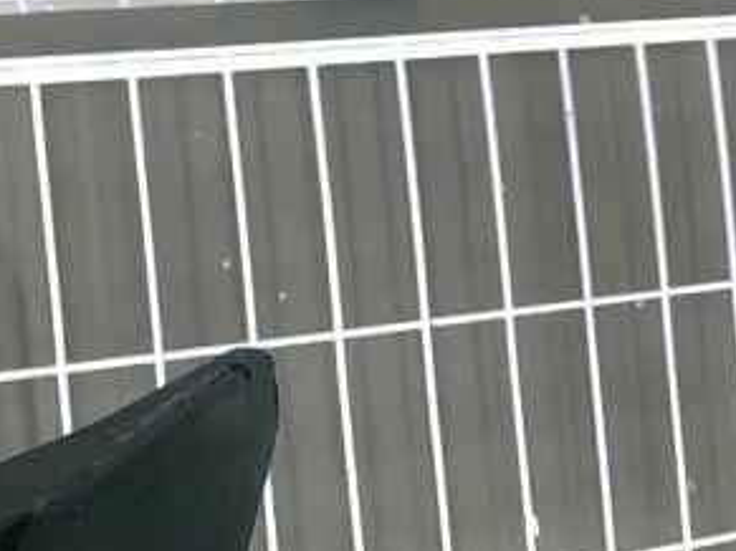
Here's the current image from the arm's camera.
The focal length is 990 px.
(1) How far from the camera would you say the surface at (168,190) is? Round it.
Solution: 35 cm
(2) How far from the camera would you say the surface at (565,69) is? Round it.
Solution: 35 cm
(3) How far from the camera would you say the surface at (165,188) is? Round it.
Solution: 35 cm
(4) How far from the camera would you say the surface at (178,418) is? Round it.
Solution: 12 cm
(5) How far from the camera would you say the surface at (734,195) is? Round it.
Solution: 36 cm
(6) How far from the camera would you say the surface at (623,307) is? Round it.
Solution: 36 cm
